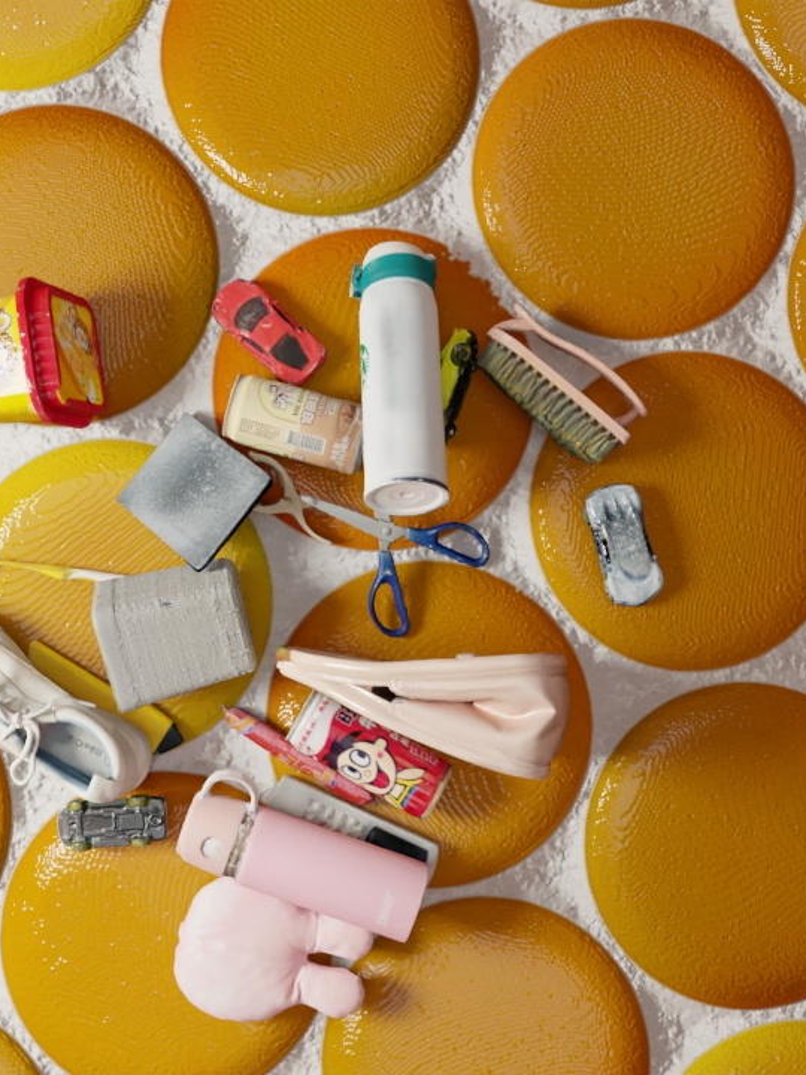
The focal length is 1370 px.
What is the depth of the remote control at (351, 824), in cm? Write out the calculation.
Edge pixels: (274, 787), (438, 861)
True size across the view ≈ 15.0 cm
Apparent size = sqrt((438 - 274)^2 + (861 - 787)^2) = 180 px
Distance from the camera = focal length * true size / apparent size = 1370 * 15.0 / 180 = 114.2 cm
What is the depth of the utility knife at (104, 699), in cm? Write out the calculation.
Edge pixels: (30, 641), (177, 745)
True size across the view ≈ 15.1 cm
Apparent size = sqrt((177 - 30)^2 + (745 - 641)^2) = 180 px
Distance from the camera = focal length * true size / apparent size = 1370 * 15.1 / 180 = 114.9 cm
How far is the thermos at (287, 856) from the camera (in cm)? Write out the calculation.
Edge pixels: (188, 808), (420, 908)
True size across the view ≈ 20.2 cm
Apparent size = sqrt((420 - 188)^2 + (908 - 808)^2) = 253 px
Distance from the camera = focal length * true size / apparent size = 1370 * 20.2 / 253 = 109.4 cm
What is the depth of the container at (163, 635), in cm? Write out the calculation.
Edge pixels: (100, 650), (247, 615)
True size across the view ≈ 12.2 cm
Apparent size = sqrt((247 - 100)^2 + (650 - 615)^2) = 151 px
Distance from the camera = focal length * true size / apparent size = 1370 * 12.2 / 151 = 110.7 cm
